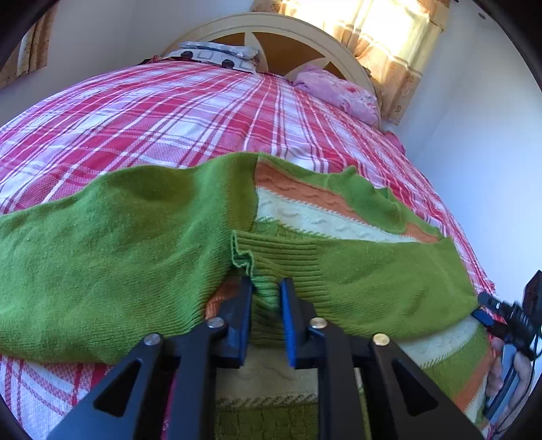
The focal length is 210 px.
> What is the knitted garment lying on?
The knitted garment is lying on a bed with a checked cover.
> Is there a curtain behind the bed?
Yes, there is a patterned curtain behind the bed.
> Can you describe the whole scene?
A green knitted garment with cream and brown bands is spread out on a bed with a red and white checked cover. Two pillows lie near a curved headboard, with a curtain behind it. Dark gripper fingers reach in from the bottom of the view, and part of another dark device and a hand show at the right edge.
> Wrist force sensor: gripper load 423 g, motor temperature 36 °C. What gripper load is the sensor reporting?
The sensor is reporting a gripper load of 423 g.
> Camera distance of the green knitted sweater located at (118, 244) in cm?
~10.6 centimetres
